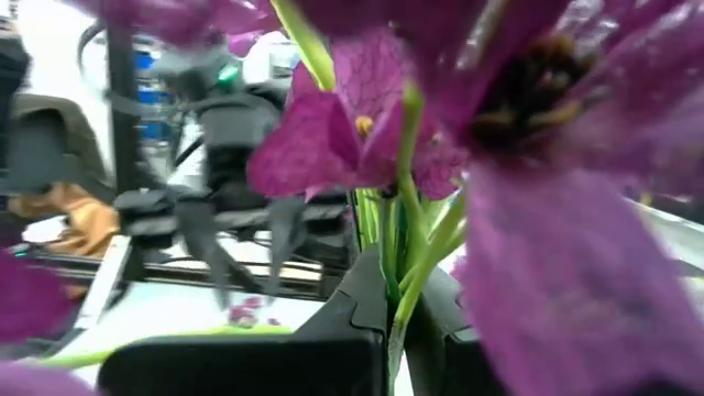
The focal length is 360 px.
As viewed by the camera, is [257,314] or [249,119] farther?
[257,314]

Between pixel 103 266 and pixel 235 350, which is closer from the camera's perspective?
pixel 235 350

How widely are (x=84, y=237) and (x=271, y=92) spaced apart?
1173 millimetres

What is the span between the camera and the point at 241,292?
0.672 m

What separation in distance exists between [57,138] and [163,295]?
0.914 m

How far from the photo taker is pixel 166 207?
0.940 ft

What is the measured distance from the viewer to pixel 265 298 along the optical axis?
0.664 meters

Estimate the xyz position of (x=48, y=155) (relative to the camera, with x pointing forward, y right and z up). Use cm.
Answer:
(114.3, -100.3, 13.7)

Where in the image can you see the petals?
(323, 131)

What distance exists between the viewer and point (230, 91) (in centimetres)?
29.9

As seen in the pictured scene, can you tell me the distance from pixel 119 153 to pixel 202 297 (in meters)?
0.286

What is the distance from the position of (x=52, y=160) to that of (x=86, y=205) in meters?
0.192

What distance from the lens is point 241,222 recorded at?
301mm

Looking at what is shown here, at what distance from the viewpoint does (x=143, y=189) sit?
590 millimetres

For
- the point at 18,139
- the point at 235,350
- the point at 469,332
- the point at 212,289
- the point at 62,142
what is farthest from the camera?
the point at 62,142

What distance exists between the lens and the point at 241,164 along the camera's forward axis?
0.947 feet

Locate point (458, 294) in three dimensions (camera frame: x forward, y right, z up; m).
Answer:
(0.071, 0.020, -0.019)

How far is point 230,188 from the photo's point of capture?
291 millimetres
